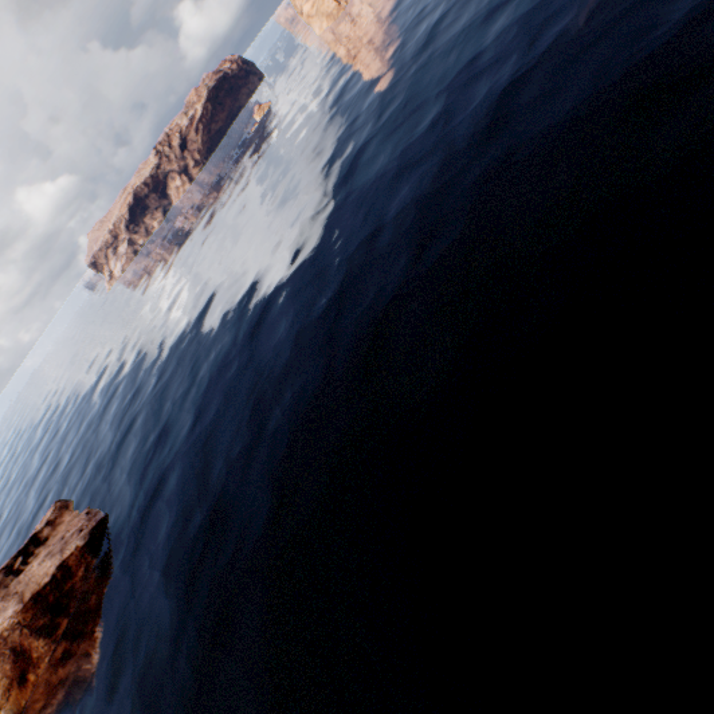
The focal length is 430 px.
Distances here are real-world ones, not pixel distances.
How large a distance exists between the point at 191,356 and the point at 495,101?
1716 inches

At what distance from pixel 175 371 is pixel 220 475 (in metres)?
26.6

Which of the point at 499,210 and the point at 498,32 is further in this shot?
the point at 498,32

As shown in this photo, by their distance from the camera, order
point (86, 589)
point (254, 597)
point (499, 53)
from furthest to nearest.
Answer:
point (86, 589) > point (499, 53) > point (254, 597)

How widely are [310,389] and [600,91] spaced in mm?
26313

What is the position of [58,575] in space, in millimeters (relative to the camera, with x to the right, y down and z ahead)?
(-28948, 21064, 42519)

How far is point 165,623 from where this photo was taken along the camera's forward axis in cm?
2999

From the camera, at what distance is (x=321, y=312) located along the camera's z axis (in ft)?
119

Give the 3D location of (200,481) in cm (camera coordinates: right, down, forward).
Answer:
(-1316, 1039, 3661)

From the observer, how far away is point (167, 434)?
4748 centimetres

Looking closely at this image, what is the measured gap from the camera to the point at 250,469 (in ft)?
105

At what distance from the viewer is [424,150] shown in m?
37.3

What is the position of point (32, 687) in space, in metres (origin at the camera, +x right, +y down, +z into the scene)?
(-28.95, 29.47, 39.46)

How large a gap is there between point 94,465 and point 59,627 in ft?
79.4

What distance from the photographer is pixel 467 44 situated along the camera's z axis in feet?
138

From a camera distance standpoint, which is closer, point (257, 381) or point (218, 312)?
point (257, 381)

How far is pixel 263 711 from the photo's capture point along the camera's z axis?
20781 millimetres

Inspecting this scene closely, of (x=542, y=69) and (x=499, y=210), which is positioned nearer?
(x=499, y=210)

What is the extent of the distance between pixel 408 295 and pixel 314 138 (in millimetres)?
47845

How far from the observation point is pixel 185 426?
44785mm

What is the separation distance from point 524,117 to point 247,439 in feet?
103

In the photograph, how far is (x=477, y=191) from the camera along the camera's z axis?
95.1 feet

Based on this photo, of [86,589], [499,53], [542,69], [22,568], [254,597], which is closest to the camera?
[254,597]
